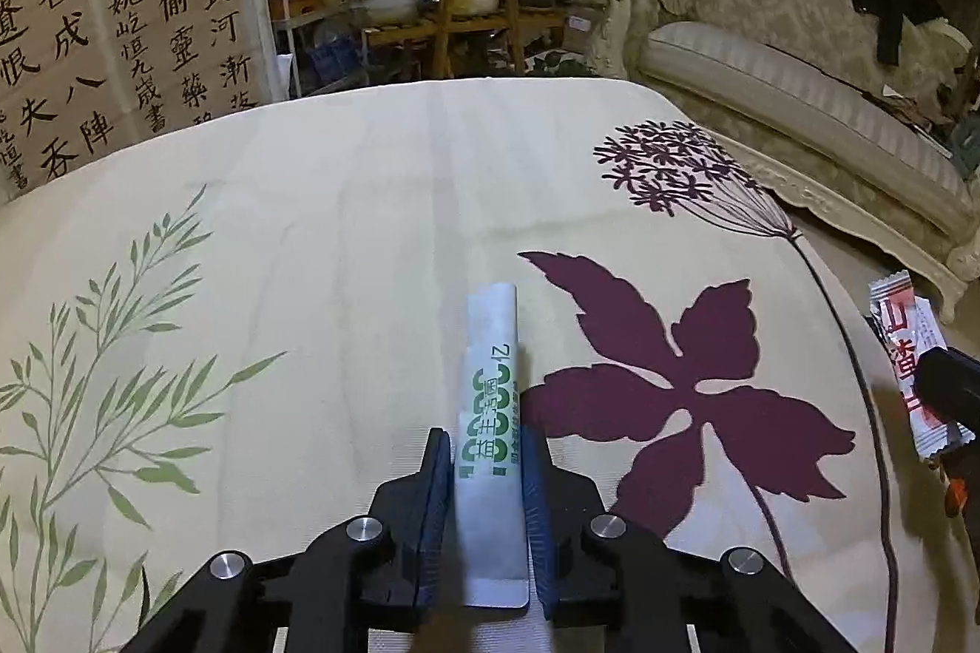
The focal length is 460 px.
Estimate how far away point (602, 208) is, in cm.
20.2
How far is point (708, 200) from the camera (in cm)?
20.7
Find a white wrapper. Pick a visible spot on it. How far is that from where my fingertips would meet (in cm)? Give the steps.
Where the fingertips would meet: pixel (483, 448), depth ≈ 13.1 cm
White wrapper: pixel (488, 495), depth ≈ 10.8 cm
Ahead = object depth - fingertip depth = 10.8 - 13.1 = -2.3 cm
Right of the fingertips ≈ 0.1 cm
Down from the fingertips ≈ 0.6 cm
Straight-line distance = √(ahead² + right² + down²) = √((-2.3)² + 0.1² + 0.6²) = 2.4 cm
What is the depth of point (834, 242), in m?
1.201
